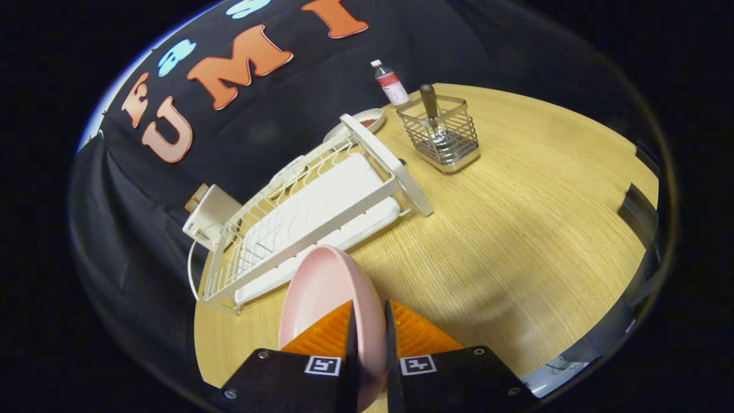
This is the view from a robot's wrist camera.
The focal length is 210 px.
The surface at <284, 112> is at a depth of 608 millimeters.
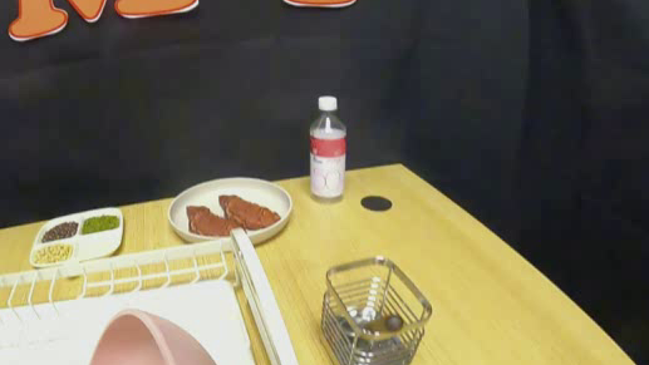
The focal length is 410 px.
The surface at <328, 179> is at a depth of 656 millimeters.
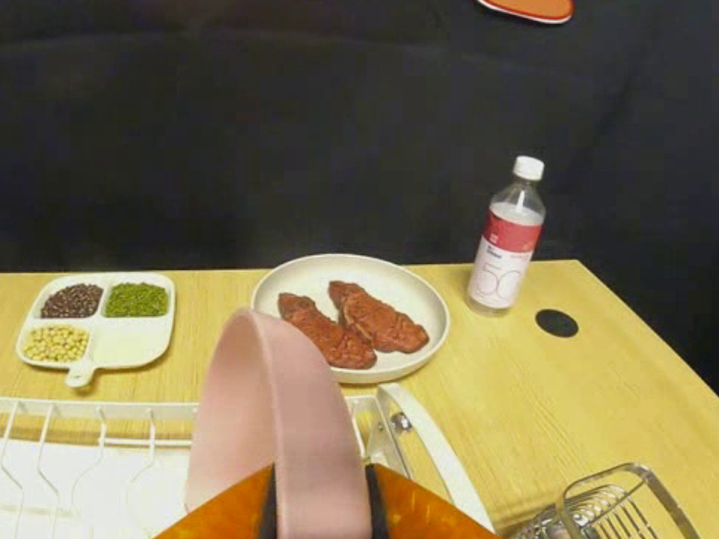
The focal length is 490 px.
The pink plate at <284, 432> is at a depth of 113 millimeters.
